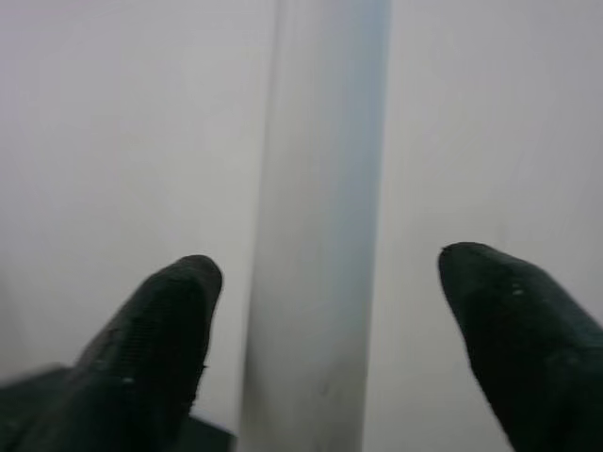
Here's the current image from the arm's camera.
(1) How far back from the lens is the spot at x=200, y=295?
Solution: Roughly 86 mm.
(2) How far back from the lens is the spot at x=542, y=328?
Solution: Roughly 65 mm.
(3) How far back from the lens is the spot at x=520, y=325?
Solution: Roughly 69 mm.
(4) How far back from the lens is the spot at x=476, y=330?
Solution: Roughly 81 mm.
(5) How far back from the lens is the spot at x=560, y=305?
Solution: Roughly 68 mm.
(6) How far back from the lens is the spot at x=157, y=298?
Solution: Roughly 75 mm.
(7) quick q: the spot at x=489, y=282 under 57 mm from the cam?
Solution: Nope.
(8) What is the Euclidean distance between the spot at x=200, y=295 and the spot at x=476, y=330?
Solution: Roughly 60 mm.
